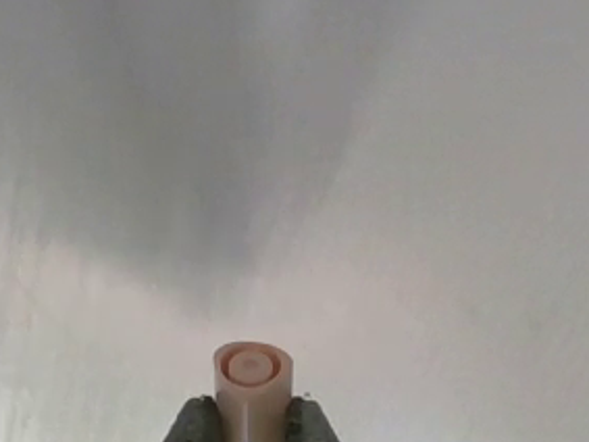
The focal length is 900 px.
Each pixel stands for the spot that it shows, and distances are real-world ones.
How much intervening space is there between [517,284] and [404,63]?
5.4 cm

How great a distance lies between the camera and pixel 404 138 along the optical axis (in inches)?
6.14

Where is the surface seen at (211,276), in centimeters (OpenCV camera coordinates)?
(-1.5, 1.0, 16.1)

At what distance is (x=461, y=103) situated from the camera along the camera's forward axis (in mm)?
155

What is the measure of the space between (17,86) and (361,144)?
5.7cm

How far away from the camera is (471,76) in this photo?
153mm

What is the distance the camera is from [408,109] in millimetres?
153

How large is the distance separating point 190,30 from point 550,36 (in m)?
0.06

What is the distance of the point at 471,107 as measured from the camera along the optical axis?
0.16 metres

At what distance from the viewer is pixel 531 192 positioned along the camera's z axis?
0.550 feet

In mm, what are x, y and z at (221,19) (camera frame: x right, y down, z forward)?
(-11, -30, 139)

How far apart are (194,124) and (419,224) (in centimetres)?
4.6

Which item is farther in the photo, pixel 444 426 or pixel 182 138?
pixel 444 426

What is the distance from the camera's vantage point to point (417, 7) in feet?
0.48

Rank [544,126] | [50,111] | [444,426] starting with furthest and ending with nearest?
[444,426], [544,126], [50,111]

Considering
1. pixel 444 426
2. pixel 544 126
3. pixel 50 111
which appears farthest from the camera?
pixel 444 426

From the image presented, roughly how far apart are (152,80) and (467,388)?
9.5 centimetres

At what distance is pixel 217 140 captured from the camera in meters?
0.15

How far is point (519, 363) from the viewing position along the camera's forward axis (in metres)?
0.19

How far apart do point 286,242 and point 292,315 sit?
16 mm

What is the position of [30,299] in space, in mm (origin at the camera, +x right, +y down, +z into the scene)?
(-46, 14, 154)

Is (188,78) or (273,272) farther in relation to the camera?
(273,272)
